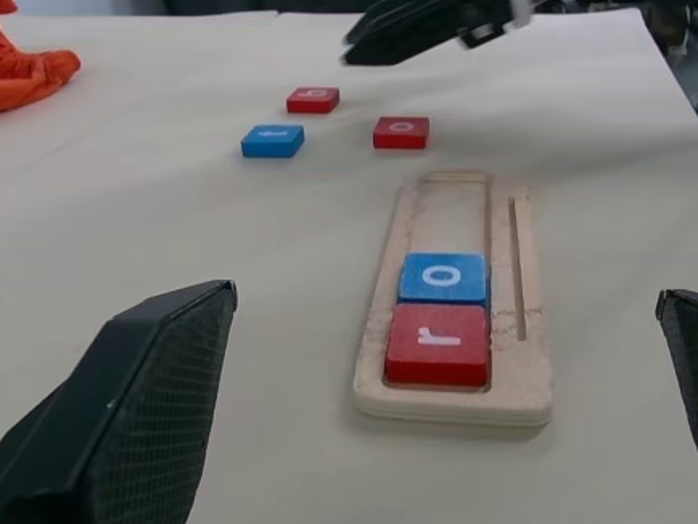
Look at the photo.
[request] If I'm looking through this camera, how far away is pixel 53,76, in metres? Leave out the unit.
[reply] 0.51
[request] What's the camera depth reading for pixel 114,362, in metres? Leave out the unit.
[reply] 0.07
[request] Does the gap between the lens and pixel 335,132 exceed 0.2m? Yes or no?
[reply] Yes.
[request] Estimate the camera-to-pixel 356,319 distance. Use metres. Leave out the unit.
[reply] 0.24
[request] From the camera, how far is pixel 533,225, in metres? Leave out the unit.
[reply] 0.29
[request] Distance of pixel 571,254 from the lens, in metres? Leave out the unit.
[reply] 0.27
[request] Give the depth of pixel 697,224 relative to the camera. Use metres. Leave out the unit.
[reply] 0.28
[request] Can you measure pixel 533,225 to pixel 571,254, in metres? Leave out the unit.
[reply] 0.03
